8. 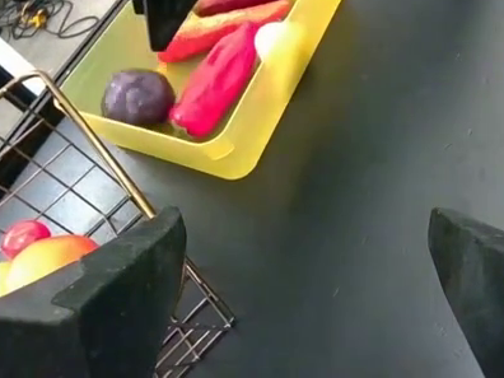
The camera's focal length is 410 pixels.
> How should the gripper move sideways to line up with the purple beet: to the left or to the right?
left
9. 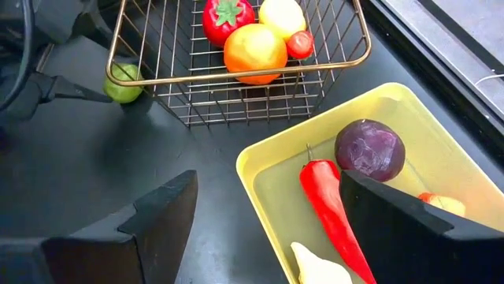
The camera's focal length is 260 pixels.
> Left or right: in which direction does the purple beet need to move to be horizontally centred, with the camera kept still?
left
